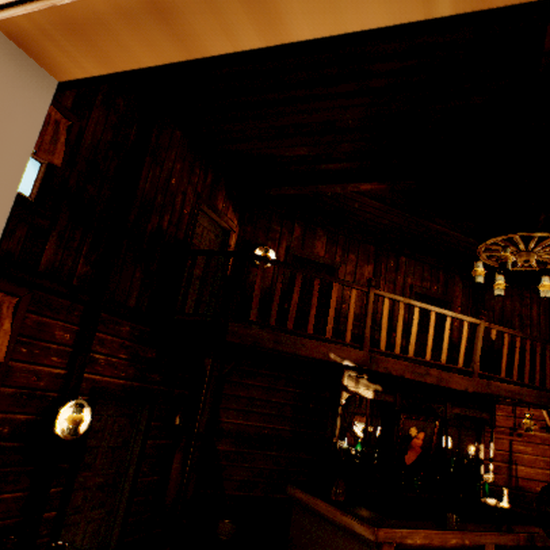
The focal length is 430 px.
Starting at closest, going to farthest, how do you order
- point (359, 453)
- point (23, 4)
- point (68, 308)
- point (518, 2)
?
point (518, 2)
point (23, 4)
point (68, 308)
point (359, 453)

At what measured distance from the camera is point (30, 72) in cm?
128

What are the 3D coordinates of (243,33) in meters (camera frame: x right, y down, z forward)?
(-0.06, -0.55, 1.04)

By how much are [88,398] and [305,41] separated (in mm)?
5300

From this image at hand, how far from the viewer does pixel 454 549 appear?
449 centimetres

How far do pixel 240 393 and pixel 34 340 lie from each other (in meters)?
3.85

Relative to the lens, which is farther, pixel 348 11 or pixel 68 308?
pixel 68 308

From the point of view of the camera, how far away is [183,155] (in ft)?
22.7

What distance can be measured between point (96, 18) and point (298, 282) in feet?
18.0

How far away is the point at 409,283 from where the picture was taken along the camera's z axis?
969 cm

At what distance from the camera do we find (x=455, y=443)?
7285mm

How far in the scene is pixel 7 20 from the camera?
117 cm

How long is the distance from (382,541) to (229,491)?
153 inches

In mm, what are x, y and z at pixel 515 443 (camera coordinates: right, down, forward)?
(5361, 3749, 8921)

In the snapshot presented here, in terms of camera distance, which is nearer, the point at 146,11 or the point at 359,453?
the point at 146,11

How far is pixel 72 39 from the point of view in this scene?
1.18 metres

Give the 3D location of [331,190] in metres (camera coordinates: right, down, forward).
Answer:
(1.04, -1.46, 7.57)

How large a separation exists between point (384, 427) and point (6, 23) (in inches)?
274

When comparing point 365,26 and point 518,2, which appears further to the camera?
point 365,26

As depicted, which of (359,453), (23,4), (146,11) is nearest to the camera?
(146,11)

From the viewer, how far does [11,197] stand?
1.23m

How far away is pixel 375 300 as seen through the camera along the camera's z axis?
361 inches

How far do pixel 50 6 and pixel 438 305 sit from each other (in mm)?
10070
